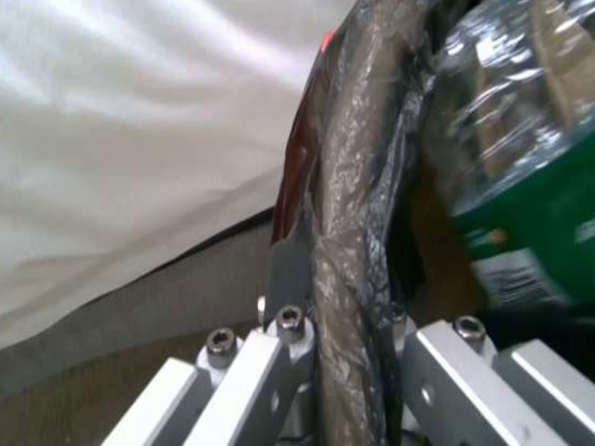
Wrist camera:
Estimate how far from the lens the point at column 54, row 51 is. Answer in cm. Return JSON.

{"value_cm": 22.1}

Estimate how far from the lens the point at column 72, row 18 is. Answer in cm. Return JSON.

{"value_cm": 21.7}

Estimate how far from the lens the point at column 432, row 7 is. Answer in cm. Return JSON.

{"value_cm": 12.9}

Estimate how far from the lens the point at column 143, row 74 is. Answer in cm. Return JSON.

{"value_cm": 24.7}

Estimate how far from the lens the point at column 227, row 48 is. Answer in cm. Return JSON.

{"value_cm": 25.8}

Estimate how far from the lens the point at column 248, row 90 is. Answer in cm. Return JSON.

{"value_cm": 28.0}

